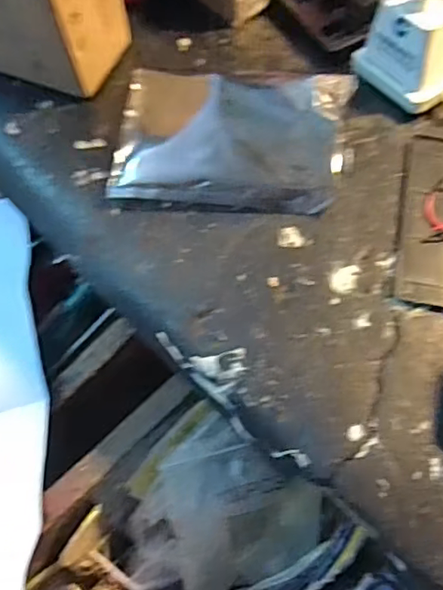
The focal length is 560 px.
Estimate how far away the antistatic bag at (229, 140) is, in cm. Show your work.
Edge pixels: (119, 131), (342, 145)
Actual span ≈ 12.6 cm
Span in the image = √((342 − 119)² + (145 − 131)²) = 223 px
Distance = focal length × actual span / span in the image = 560 × 12.6 / 223 = 31.6 cm
